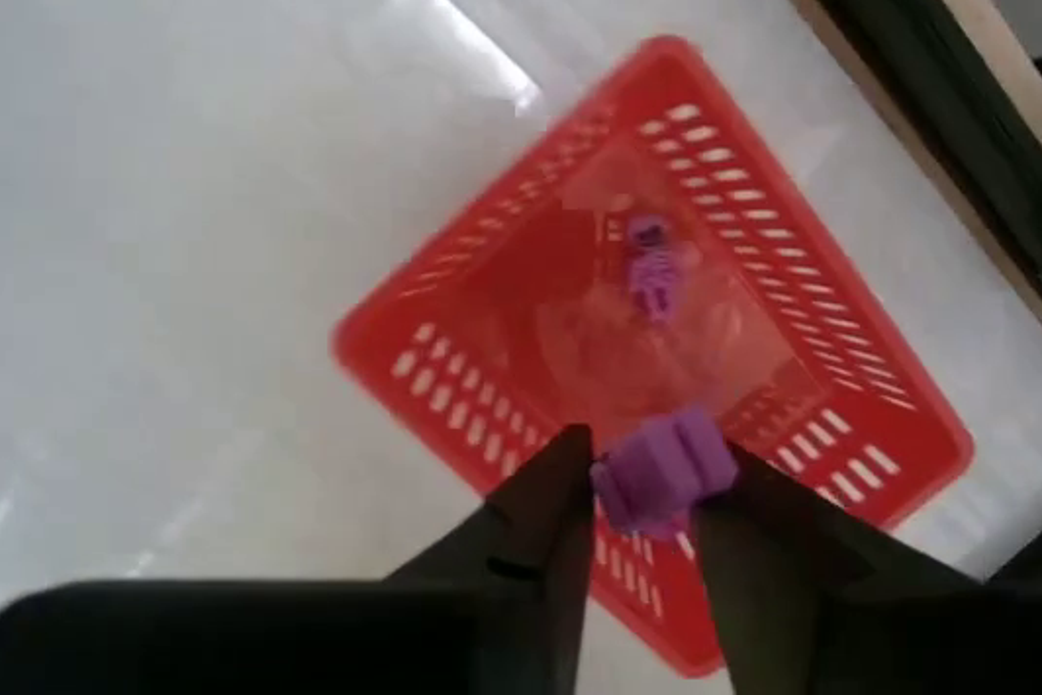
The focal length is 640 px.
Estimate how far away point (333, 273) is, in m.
0.23
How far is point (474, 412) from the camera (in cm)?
19.7
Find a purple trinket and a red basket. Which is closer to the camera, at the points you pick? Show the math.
Purple trinket: pixel (661, 470), depth ≈ 8.4 cm
Red basket: pixel (463, 314), depth ≈ 21.7 cm
Compare the depths: 8.4 < 21.7
Closer to the camera: purple trinket
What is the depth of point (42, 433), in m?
0.23
